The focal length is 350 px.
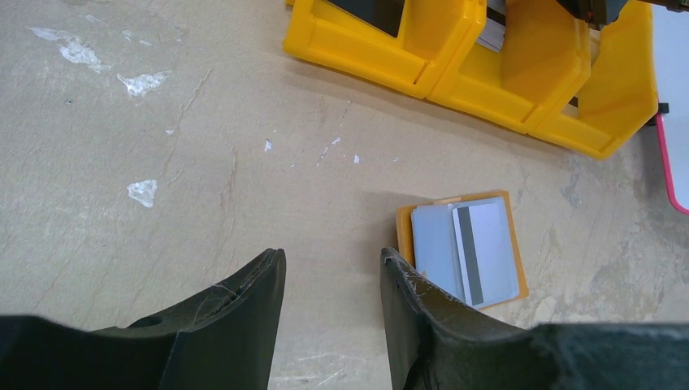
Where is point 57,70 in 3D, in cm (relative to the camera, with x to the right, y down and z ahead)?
(-17.1, -7.5, 20.2)

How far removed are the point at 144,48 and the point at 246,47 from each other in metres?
0.066

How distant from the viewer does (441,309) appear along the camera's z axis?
82mm

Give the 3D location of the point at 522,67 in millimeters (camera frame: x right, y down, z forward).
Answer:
(168, -127, 336)

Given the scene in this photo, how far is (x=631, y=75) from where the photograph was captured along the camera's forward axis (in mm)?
357

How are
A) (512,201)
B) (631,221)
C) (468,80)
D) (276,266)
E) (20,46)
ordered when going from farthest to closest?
(631,221), (512,201), (468,80), (20,46), (276,266)

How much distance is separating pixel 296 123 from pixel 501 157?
0.697 feet

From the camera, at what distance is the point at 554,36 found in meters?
0.309

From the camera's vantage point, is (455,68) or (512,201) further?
(512,201)

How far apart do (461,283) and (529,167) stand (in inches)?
6.19

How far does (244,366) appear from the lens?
90 mm

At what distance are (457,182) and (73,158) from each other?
0.943ft

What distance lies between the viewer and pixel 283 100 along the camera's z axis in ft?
0.852

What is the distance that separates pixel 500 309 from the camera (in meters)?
0.328

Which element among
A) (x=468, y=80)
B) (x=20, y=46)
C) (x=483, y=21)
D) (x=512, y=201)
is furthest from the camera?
(x=512, y=201)

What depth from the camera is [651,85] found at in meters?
0.341

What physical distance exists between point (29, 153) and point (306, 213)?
0.164 metres

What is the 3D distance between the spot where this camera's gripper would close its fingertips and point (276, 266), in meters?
0.030

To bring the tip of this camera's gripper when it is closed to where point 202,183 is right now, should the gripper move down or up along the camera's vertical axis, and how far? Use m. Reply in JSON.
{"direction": "up", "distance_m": 0.035}

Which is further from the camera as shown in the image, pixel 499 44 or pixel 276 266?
pixel 499 44

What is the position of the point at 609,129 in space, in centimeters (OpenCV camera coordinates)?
(27.6, -7.3, 36.7)

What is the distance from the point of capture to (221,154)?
23.6cm

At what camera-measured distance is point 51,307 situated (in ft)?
0.620

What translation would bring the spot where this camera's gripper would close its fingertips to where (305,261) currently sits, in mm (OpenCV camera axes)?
(-25, 20, 104)

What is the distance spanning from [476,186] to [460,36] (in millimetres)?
140

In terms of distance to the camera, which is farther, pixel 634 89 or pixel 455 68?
pixel 634 89

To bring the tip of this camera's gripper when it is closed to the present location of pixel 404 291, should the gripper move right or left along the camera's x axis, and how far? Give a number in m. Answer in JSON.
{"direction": "right", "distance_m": 0.023}
